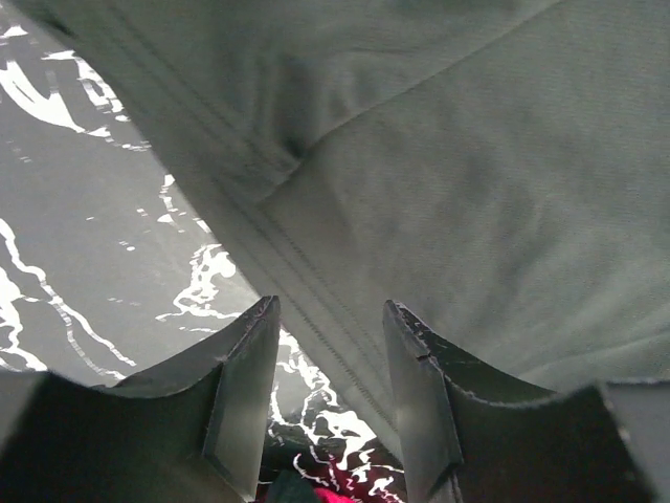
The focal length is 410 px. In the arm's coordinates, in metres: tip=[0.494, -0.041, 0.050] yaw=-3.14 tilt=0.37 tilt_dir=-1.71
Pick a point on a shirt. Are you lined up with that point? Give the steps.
Shirt: pixel (471, 157)
Going straight down, the gripper lands at: (328, 261)
Gap right in the picture ≈ 0.055 m
Gap up in the picture ≈ 0.047 m
Picture right, in the arm's axes = (cos(yaw), sin(yaw)) = (cos(-3.14), sin(-3.14)) = (-1.000, -0.002)
Picture up, in the arm's axes = (-sin(yaw), cos(yaw)) = (0.002, -1.000)
Move = gap right × picture right + gap up × picture up = 0.055 × (-1.000, -0.002) + 0.047 × (0.002, -1.000) = (-0.055, -0.047) m
New position = tip + move = (0.494, -0.041) + (-0.055, -0.047) = (0.439, -0.088) m
Length of the move = √((-0.055)² + (-0.047)²) = 0.072 m
Lined up (within 0.02 m)? 0.072 ≥ 0.02, so no
